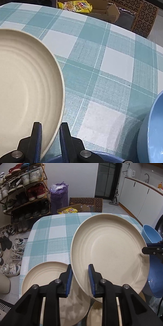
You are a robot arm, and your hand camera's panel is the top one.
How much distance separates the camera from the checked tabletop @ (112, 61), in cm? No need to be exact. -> approx. 32 centimetres
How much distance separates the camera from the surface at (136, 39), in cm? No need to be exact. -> approx. 38 centimetres
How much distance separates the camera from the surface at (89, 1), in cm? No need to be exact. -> approx. 76 centimetres
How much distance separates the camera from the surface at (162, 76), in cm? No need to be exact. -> approx. 33 centimetres
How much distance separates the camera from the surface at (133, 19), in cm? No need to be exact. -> approx. 89 centimetres
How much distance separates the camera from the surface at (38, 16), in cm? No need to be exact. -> approx. 38 centimetres
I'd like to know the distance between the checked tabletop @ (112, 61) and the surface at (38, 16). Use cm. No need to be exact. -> approx. 25 centimetres
